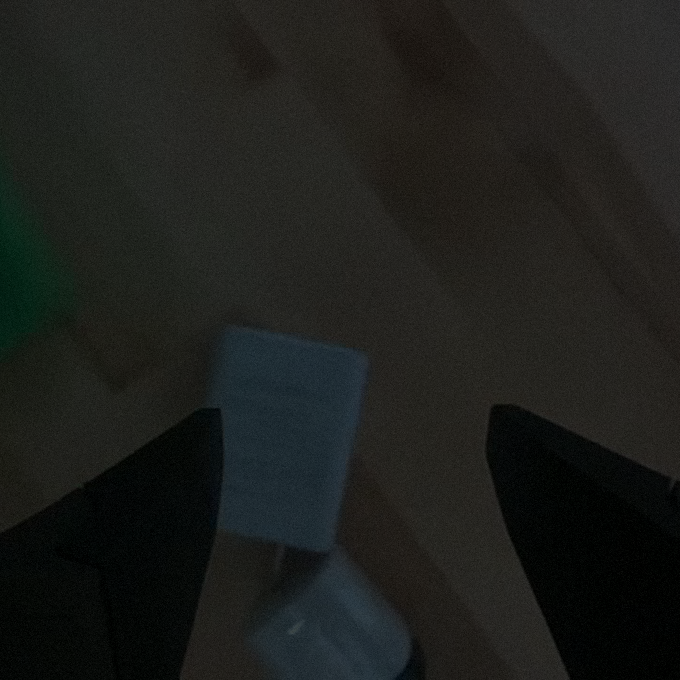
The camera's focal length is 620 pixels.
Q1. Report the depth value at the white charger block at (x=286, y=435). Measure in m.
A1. 0.142

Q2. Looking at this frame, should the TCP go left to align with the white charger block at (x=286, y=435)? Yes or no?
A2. Yes

